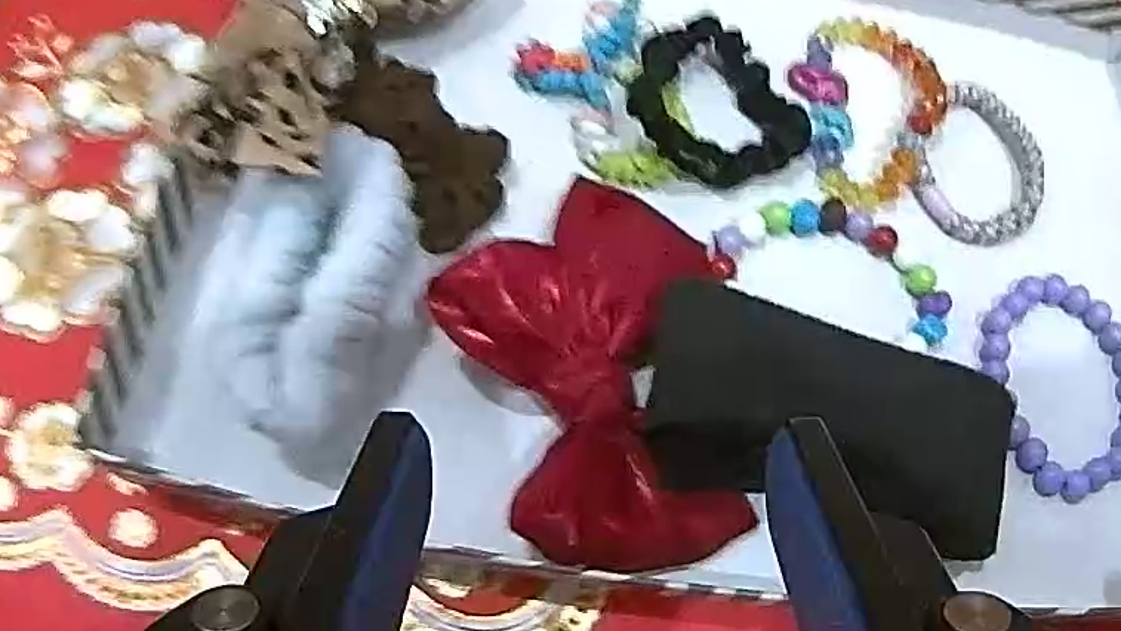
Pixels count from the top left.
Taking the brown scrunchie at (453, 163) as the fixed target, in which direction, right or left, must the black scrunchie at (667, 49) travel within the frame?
Left.
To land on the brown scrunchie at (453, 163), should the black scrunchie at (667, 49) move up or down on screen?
Down.
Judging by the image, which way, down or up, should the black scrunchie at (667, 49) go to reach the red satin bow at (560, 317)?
Down.
